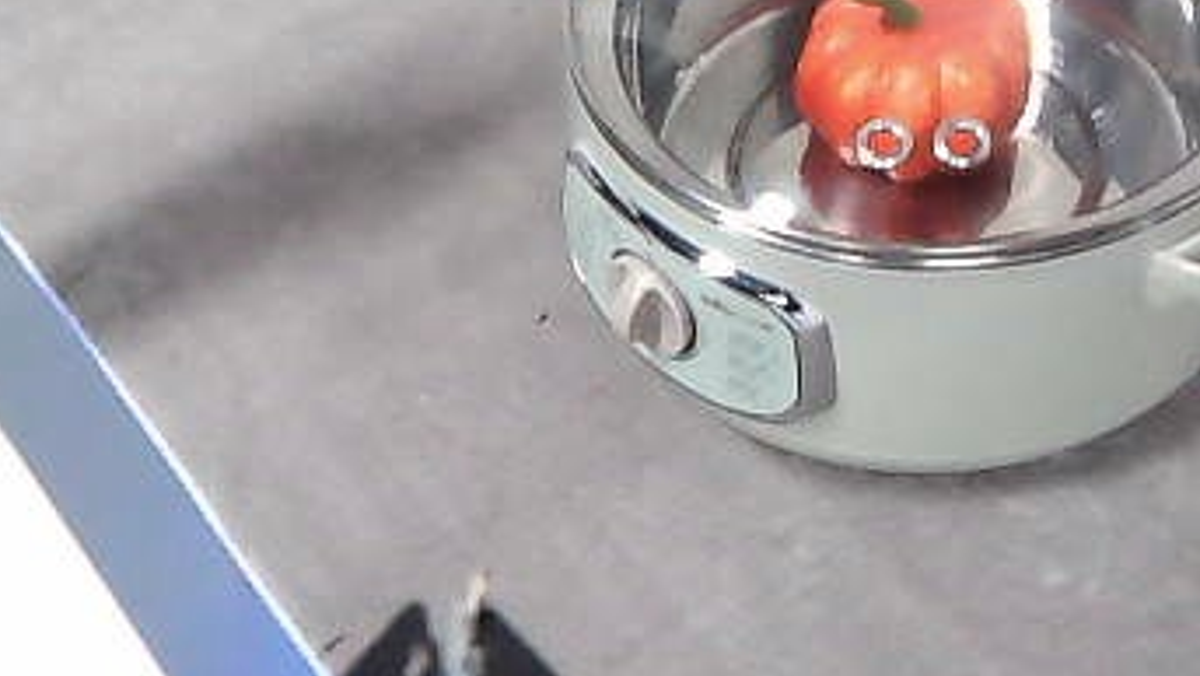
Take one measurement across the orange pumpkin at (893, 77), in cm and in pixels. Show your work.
True span ≈ 7.7 cm
Edge pixels: (795, 77), (1026, 77)
Apparent span = 1026 − 795 = 231 px
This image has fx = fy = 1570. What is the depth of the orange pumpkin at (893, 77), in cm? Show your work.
Distance = focal length × true span ÷ apparent span = 1570 × 7.7 ÷ 231 = 52.3 cm
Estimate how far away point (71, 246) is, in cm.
70.6
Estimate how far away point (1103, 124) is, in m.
0.594
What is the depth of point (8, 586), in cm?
60.6
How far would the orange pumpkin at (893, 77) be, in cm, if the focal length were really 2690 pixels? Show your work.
Distance = focal length × true span ÷ apparent span = 2690 × 7.7 ÷ 231 = 89.7 cm
